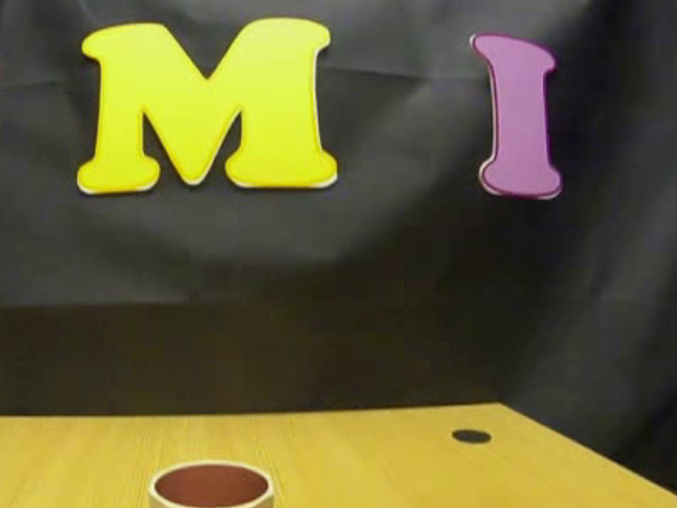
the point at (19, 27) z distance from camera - 662 millimeters
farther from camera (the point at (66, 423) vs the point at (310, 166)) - the point at (310, 166)
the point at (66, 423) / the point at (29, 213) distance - 327 millimeters
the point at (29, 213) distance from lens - 636 millimeters
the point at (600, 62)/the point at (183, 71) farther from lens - the point at (600, 62)
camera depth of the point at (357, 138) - 746 millimeters
